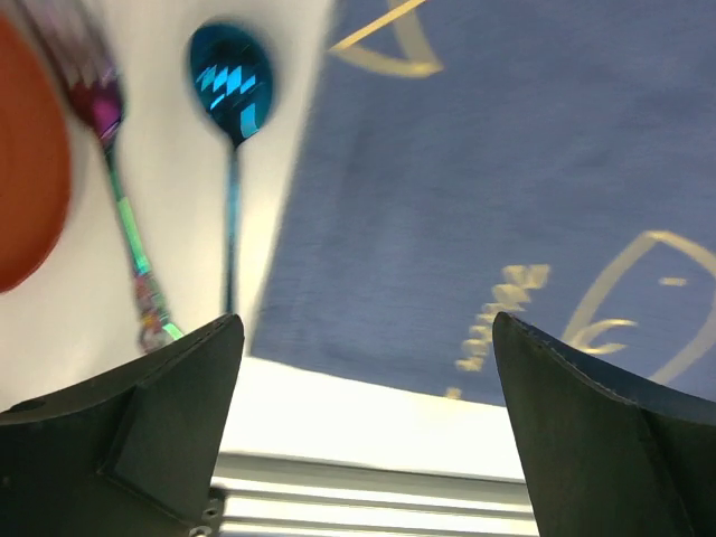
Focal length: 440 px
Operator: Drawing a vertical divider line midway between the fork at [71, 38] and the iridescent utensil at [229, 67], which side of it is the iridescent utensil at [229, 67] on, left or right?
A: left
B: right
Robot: B
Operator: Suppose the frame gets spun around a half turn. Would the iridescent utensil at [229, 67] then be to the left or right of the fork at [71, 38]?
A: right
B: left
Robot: B
